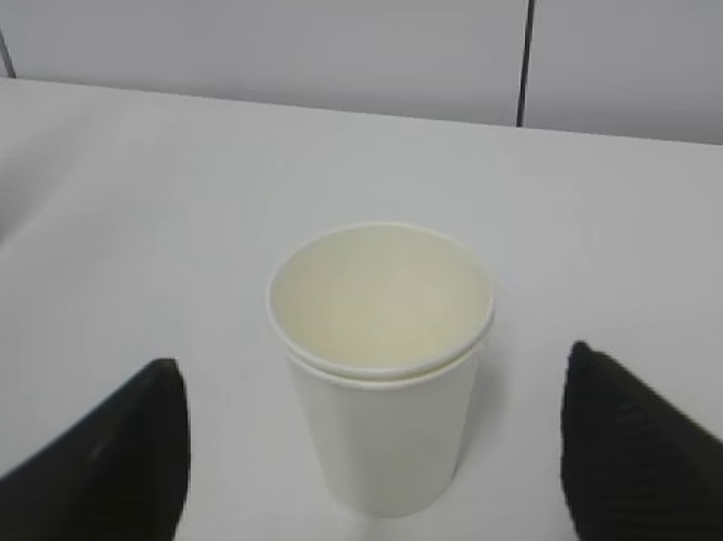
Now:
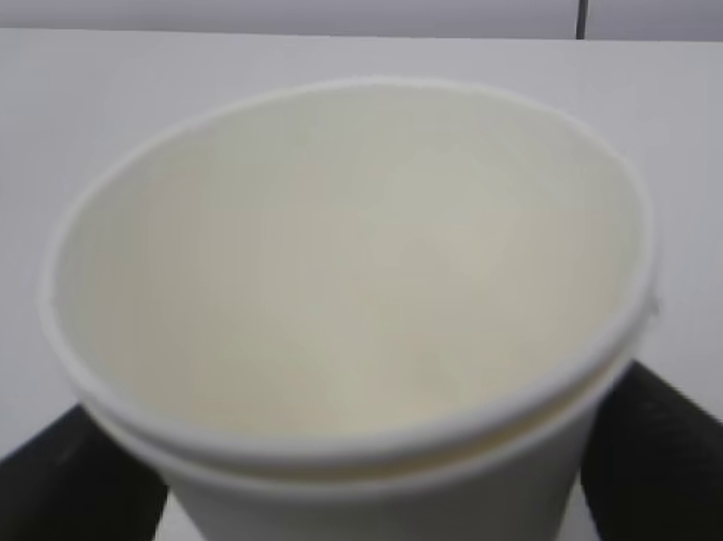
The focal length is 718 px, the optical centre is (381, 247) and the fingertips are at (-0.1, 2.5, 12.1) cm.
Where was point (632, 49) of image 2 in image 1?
[548, 135]
